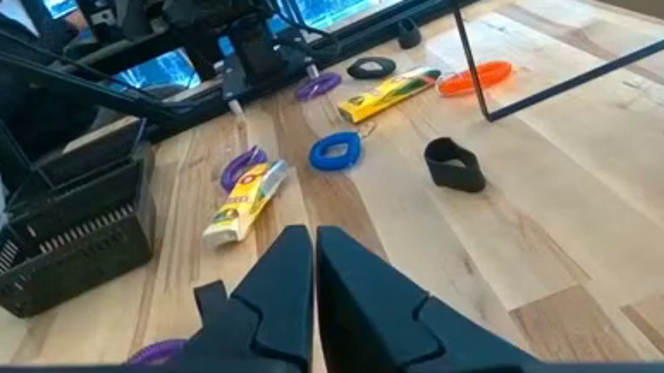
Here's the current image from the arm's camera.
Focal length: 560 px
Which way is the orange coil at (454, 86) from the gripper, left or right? Compared with the jaws, the orange coil at (454, 86) is off to the right.
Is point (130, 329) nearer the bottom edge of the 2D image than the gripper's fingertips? Yes.
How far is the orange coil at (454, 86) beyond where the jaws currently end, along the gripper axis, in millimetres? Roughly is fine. To be level with the orange coil at (454, 86), the gripper must still advance 400 millimetres.
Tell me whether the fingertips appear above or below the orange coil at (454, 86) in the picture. In the picture, the fingertips are below the orange coil at (454, 86).
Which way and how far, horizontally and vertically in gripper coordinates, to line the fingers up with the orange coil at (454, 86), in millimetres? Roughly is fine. The alignment correction needed for the orange coil at (454, 86) in the gripper frame is 158 millimetres right and 68 millimetres down.
